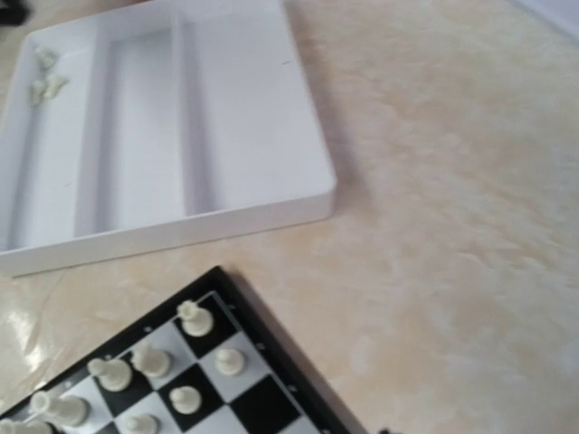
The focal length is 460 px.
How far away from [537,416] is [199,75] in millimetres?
383

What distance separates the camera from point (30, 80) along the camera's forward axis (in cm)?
42.1

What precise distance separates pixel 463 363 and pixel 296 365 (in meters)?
0.105

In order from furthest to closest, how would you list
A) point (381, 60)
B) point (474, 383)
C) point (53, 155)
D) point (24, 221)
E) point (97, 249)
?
point (381, 60) → point (53, 155) → point (24, 221) → point (97, 249) → point (474, 383)

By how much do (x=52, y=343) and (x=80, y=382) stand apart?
49mm

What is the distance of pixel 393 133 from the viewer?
0.363m

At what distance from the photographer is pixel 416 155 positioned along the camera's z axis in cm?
35.1

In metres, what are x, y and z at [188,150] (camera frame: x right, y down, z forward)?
(-0.078, -0.054, 0.368)

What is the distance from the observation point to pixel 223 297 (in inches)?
11.37

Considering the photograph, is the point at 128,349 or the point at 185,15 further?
the point at 185,15

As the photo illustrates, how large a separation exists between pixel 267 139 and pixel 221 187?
0.185 feet

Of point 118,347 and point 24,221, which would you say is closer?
point 118,347

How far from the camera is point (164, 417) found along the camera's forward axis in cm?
25.3

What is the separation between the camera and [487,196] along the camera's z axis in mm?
327

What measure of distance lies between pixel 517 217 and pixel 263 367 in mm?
209

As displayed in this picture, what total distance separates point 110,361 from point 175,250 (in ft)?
0.304

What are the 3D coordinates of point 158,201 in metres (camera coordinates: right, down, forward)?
(-0.097, -0.012, 0.347)

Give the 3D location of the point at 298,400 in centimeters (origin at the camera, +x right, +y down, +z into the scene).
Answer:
(0.8, 10.4, 25.3)

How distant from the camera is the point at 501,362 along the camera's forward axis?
0.267m

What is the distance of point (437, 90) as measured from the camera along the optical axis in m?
0.383

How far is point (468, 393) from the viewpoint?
0.854 feet

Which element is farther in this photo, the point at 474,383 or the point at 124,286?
the point at 124,286

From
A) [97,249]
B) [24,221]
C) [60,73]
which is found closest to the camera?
[97,249]
